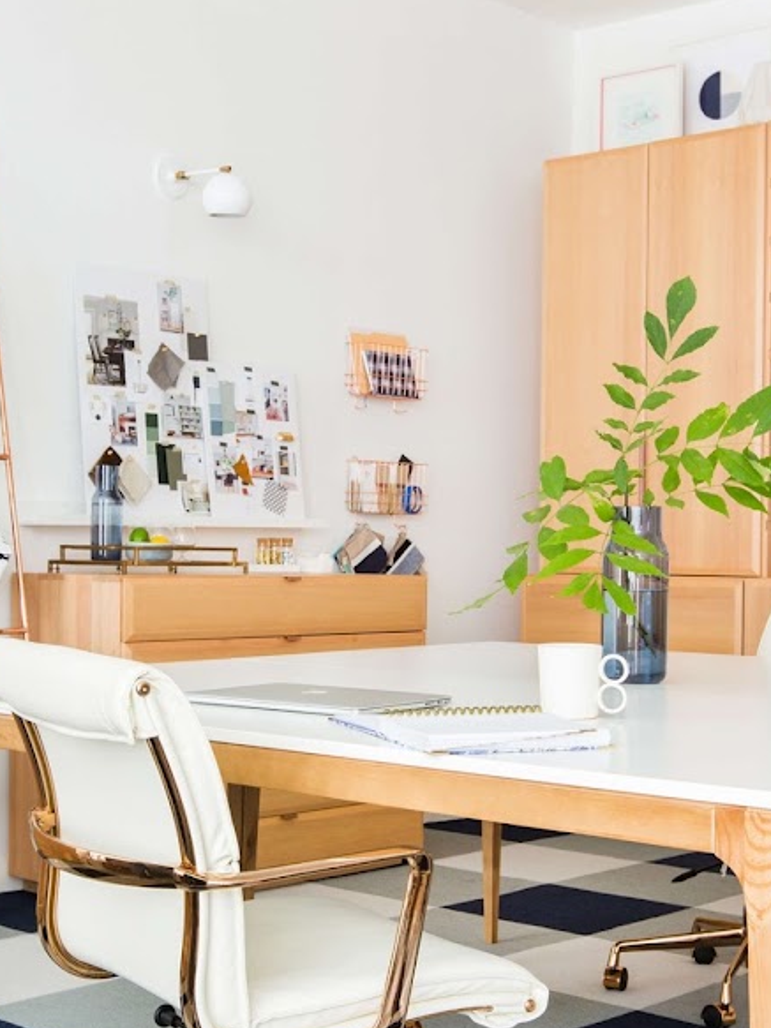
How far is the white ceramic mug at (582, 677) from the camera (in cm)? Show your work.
Endpoints: (537, 678), (627, 678)
Real size ≈ 12.9 cm
Size in the image = 627 - 537 = 90 px
Focal length ≈ 1610 px
Depth = focal length · real size / size in the image = 1610 · 12.9 / 90 = 230.8 cm
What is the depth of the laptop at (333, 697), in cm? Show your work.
Endpoints: (189, 691), (446, 706)
Real size ≈ 38.5 cm
Size in the image = √((446 - 189)² + (706 - 691)²) = 257 px
Depth = focal length · real size / size in the image = 1610 · 38.5 / 257 = 241.2 cm
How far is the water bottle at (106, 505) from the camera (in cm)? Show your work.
Endpoints: (107, 448), (106, 562)
Real size ≈ 33.2 cm
Size in the image = √((107 - 106)² + (562 - 448)²) = 114 px
Depth = focal length · real size / size in the image = 1610 · 33.2 / 114 = 468.9 cm
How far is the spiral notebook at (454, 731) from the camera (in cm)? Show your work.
Endpoints: (343, 728), (610, 730)
Real size ≈ 32.7 cm
Size in the image = √((610 - 343)² + (730 - 728)²) = 267 px
Depth = focal length · real size / size in the image = 1610 · 32.7 / 267 = 197.2 cm
